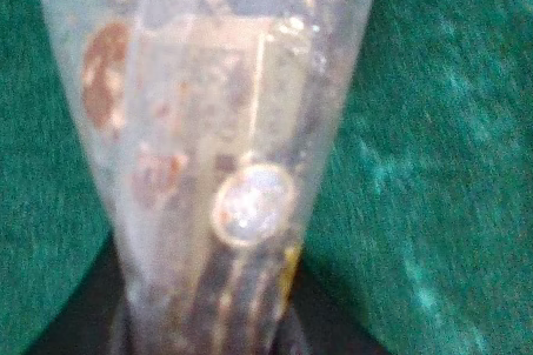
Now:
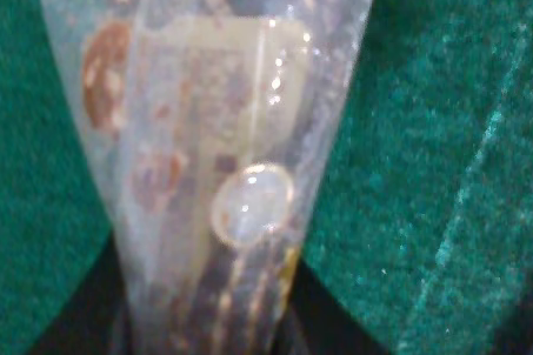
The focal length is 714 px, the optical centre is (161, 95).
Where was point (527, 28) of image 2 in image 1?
out of view
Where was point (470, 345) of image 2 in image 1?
out of view
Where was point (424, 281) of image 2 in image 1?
out of view
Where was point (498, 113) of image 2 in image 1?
out of view
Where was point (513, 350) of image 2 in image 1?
out of view
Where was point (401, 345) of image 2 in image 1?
out of view
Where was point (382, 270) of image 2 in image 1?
out of view
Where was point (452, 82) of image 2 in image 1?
out of view
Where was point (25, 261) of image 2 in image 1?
out of view
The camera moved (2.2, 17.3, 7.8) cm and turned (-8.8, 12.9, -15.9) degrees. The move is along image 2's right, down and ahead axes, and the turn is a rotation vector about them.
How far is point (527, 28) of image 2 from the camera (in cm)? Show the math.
Match in image 1: out of view, so can't triangulate
Depth by eye ≈ 22.7 cm
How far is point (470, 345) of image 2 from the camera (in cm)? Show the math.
Match in image 1: out of view, so can't triangulate
Depth by eye ≈ 27.5 cm
